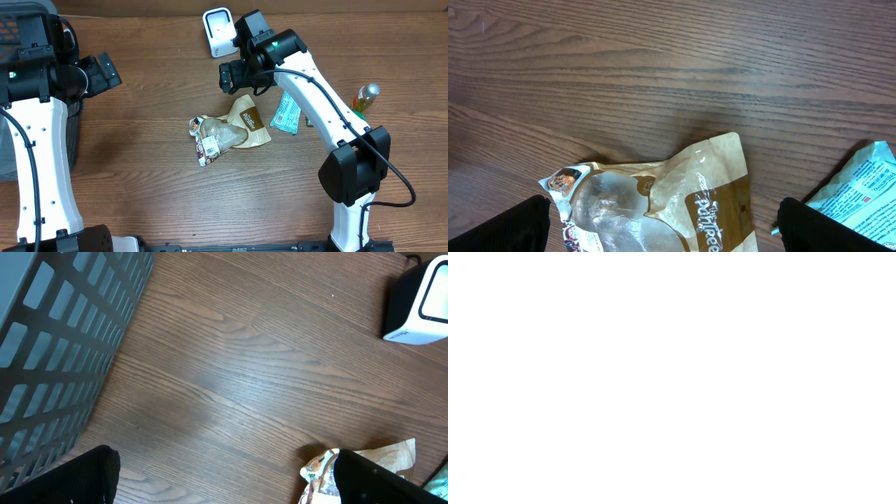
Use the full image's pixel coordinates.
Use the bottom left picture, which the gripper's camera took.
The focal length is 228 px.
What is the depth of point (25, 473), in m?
0.204
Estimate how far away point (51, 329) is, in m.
0.157
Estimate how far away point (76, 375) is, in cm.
22.7
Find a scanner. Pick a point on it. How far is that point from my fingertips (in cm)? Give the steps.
Where the fingertips would meet: pixel (222, 459), depth ≈ 9.5 cm
Scanner: pixel (420, 303), depth ≈ 34.9 cm
Ahead = object depth - fingertip depth = 34.9 - 9.5 = 25.4 cm
Right of the fingertips ≈ 30.4 cm
Down from the fingertips ≈ -15.0 cm
Total distance = √(ahead² + right² + down²) = √(25.4² + 30.4² + (-15.0)²) = 42.4 cm
